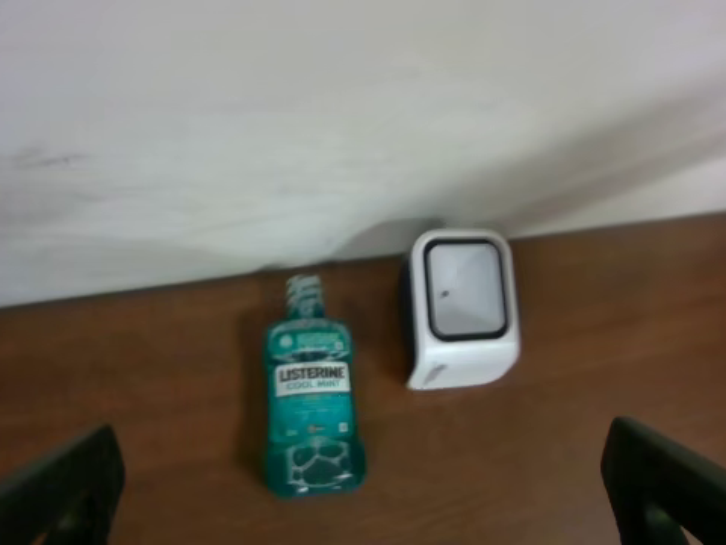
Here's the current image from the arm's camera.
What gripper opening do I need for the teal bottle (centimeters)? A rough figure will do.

7 cm, roughly.

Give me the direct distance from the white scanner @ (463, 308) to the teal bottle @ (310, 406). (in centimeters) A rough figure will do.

Somewhere around 15 cm.

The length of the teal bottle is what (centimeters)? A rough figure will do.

It's about 18 cm long.

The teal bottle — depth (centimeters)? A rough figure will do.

It's roughly 38 cm from the lens.

